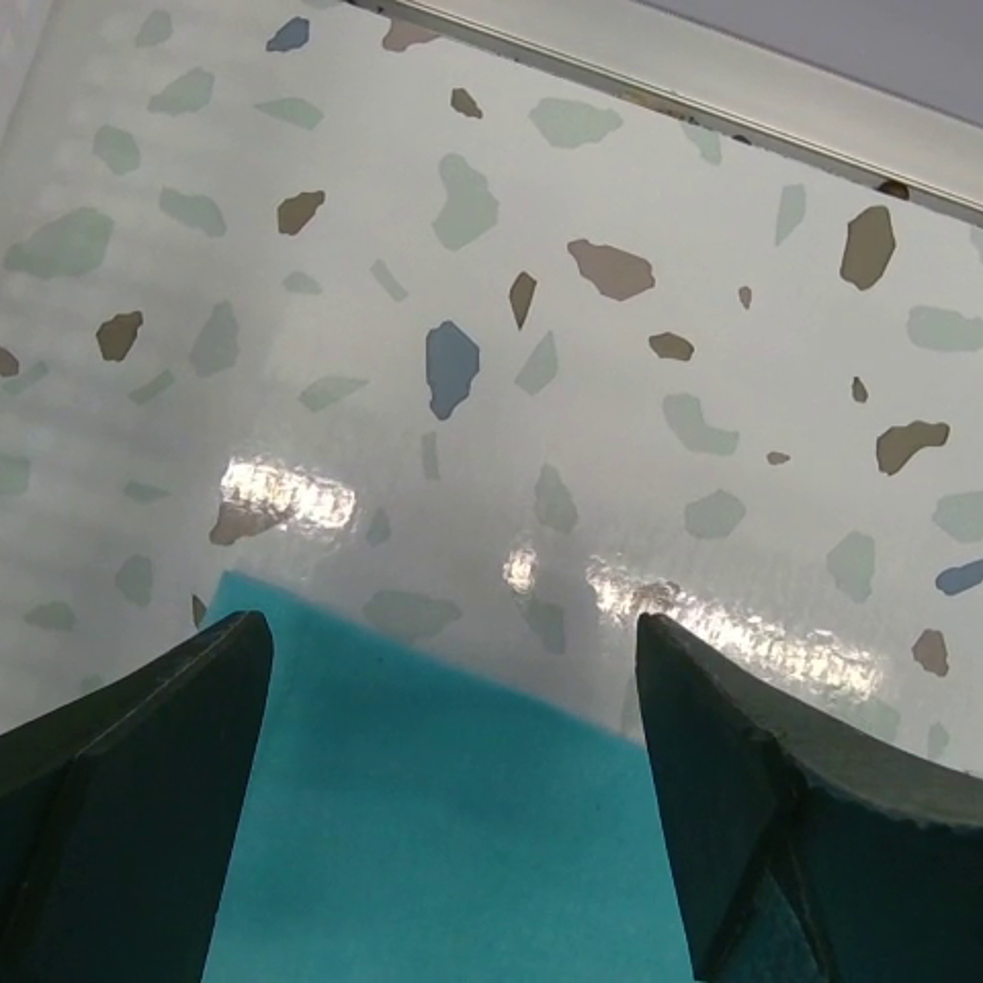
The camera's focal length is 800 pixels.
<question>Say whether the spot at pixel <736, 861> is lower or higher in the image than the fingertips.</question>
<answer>lower</answer>
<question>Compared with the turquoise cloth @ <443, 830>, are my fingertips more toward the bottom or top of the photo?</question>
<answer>top</answer>
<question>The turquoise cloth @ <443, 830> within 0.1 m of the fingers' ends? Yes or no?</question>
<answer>yes</answer>
